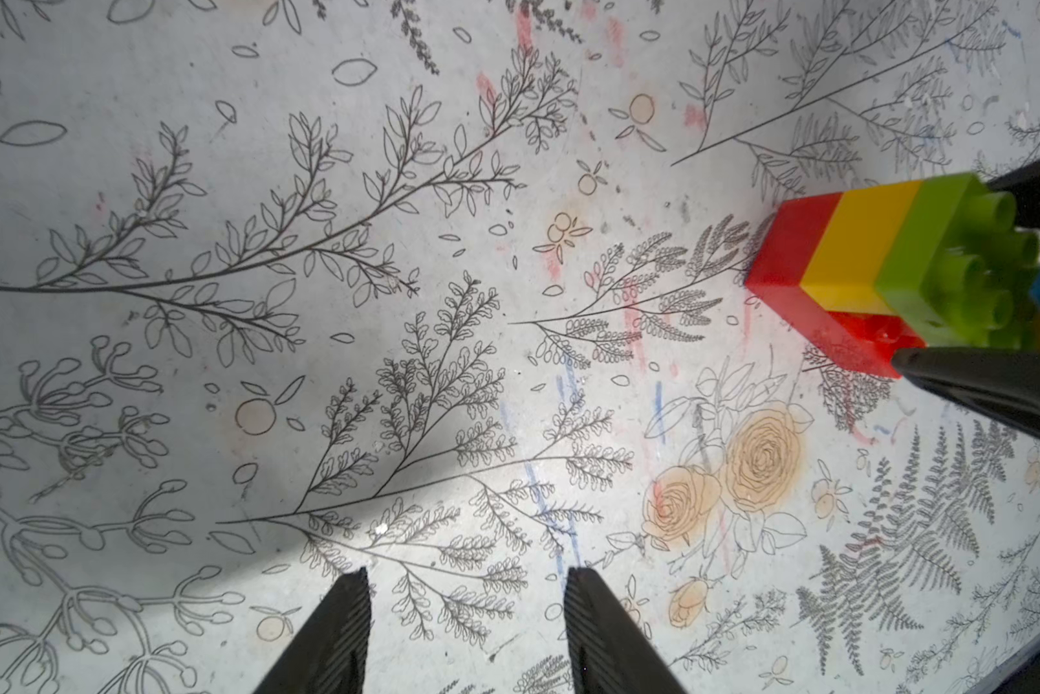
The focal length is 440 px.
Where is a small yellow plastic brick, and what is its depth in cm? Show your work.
Position in the image: (839, 278)
Opposite edges: (845, 311), (870, 188)
Apparent span = sqrt((870 - 845)^2 + (311 - 188)^2) = 126 px
Real span ≈ 3.4 cm
Distance from the camera = focal length * real span / apparent span = 440 * 3.4 / 126 = 11.9 cm
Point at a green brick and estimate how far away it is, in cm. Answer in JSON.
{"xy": [960, 269], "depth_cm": 10.6}
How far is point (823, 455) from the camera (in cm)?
17.5
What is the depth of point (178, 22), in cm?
9.4
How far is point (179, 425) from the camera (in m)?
0.104
